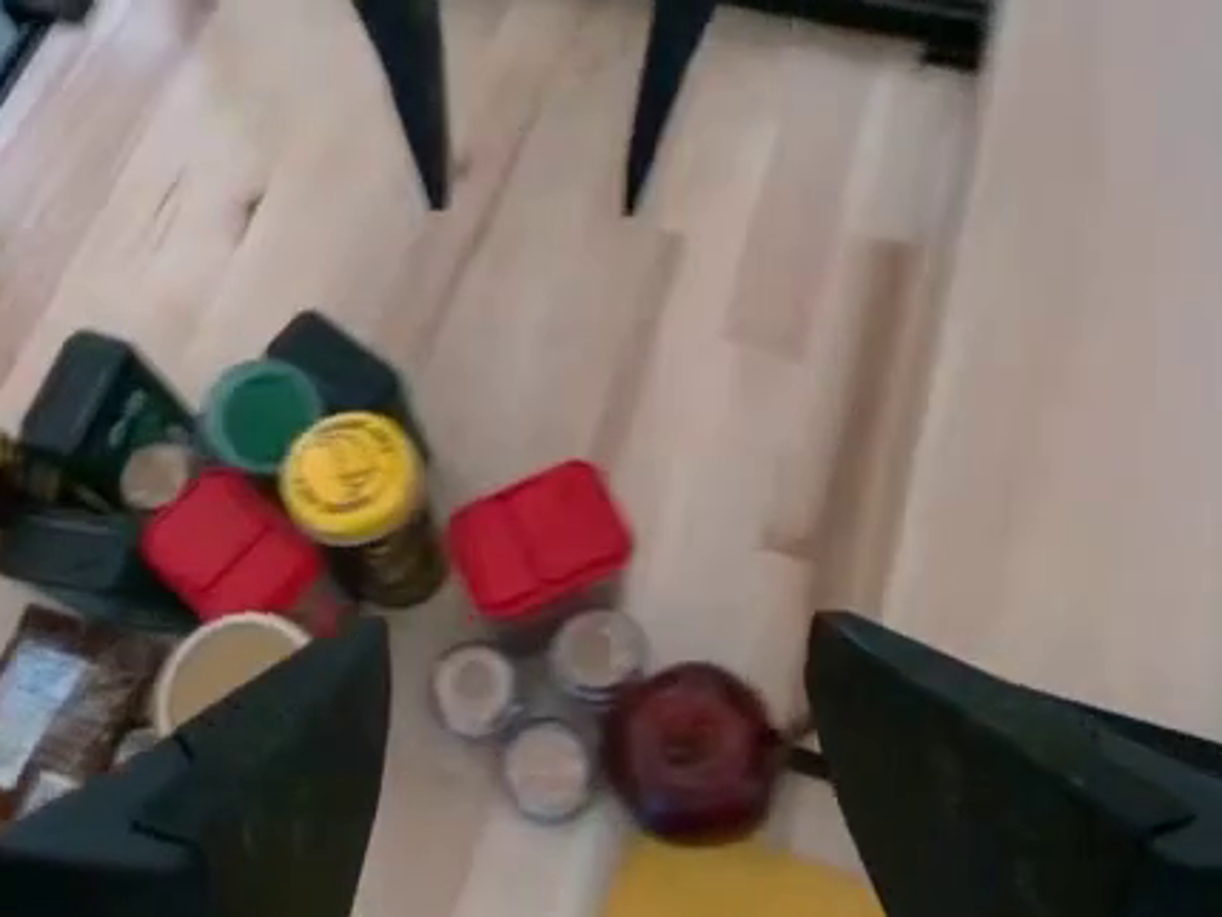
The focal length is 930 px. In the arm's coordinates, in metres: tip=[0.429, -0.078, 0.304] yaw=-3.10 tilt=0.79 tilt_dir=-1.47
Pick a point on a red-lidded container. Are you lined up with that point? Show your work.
Red-lidded container: at (539, 539)
Where the gripper would land if lowered straight down: (580, 854)
Offset right in the picture ≈ -0.015 m
Offset up in the picture ≈ 0.106 m
Picture right, in the arm's axes = (cos(yaw), sin(yaw)) = (cos(-3.10), sin(-3.10)) = (-0.999, -0.042)
Picture up, in the arm's axes = (-sin(yaw), cos(yaw)) = (0.042, -0.999)
Move = offset right × picture right + offset up × picture up = -0.015 × (-0.999, -0.042) + 0.106 × (0.042, -0.999) = (0.019, -0.105) m
New position = tip + move = (0.429, -0.078) + (0.019, -0.105) = (0.448, -0.183) m
Distance to move = √(0.019² + (-0.105)²) = 0.107 m
Lined up (within 0.02 m)? 0.107 ≥ 0.02, so no
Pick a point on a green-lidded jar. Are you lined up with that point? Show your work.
Green-lidded jar: at (263, 408)
Where the gripper would land if lowered straight down: (580, 854)
Offset right in the picture ≈ -0.120 m
Offset up in the picture ≈ 0.153 m
Picture right, in the arm's axes = (cos(yaw), sin(yaw)) = (cos(-3.10), sin(-3.10)) = (-0.999, -0.042)
Picture up, in the arm's axes = (-sin(yaw), cos(yaw)) = (0.042, -0.999)
Move = offset right × picture right + offset up × picture up = -0.120 × (-0.999, -0.042) + 0.153 × (0.042, -0.999) = (0.126, -0.148) m
New position = tip + move = (0.429, -0.078) + (0.126, -0.148) = (0.555, -0.226) m
Distance to move = √(0.126² + (-0.148)²) = 0.194 m
Lined up (within 0.02 m)? 0.194 ≥ 0.02, so no
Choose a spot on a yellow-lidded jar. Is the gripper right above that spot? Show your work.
Yellow-lidded jar: at (351, 471)
Where the gripper would land if lowered straight down: (580, 854)
Offset right in the picture ≈ -0.081 m
Offset up in the picture ≈ 0.121 m
Picture right, in the arm's axes = (cos(yaw), sin(yaw)) = (cos(-3.10), sin(-3.10)) = (-0.999, -0.042)
Picture up, in the arm's axes = (-sin(yaw), cos(yaw)) = (0.042, -0.999)
Move = offset right × picture right + offset up × picture up = -0.081 × (-0.999, -0.042) + 0.121 × (0.042, -0.999) = (0.086, -0.117) m
New position = tip + move = (0.429, -0.078) + (0.086, -0.117) = (0.515, -0.195) m
Distance to move = √(0.086² + (-0.117)²) = 0.145 m
Lined up (within 0.02 m)? 0.145 ≥ 0.02, so no
